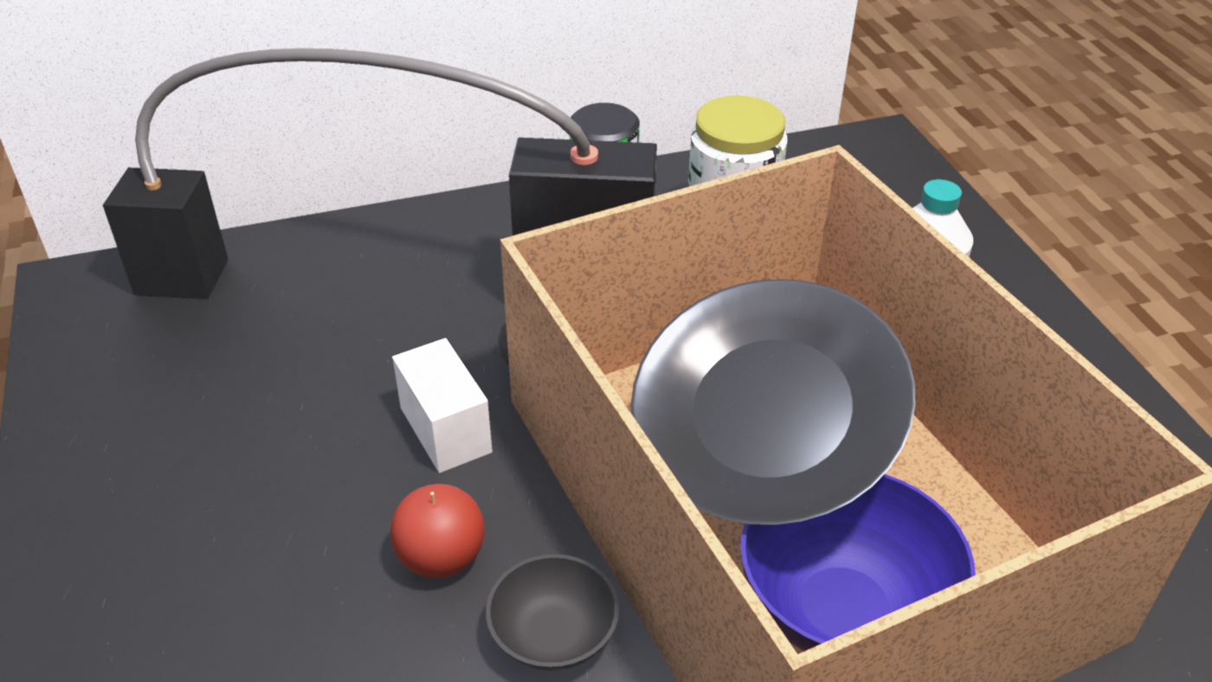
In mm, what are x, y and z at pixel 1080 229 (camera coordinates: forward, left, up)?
(2437, -1001, 234)

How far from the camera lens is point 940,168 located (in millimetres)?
1232

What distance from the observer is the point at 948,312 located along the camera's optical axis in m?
0.87

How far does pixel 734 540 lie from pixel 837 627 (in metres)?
0.10

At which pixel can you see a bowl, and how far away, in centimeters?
(854,562), 83.8 centimeters

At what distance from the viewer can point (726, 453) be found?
0.83 m

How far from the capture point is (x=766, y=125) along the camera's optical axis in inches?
40.23

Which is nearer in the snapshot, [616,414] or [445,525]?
[616,414]

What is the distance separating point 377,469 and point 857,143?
65.9 cm

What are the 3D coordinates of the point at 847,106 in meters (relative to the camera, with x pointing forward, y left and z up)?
(2.802, -0.584, 0.567)

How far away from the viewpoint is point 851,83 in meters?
2.88

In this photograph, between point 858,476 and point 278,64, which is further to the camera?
point 278,64

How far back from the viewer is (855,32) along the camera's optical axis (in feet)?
10.12

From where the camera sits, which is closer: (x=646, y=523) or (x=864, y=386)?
(x=646, y=523)

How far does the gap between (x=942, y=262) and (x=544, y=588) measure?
377 millimetres

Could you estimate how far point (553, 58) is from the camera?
1314 mm

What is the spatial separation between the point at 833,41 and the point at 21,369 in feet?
3.18

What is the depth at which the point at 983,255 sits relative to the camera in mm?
1120
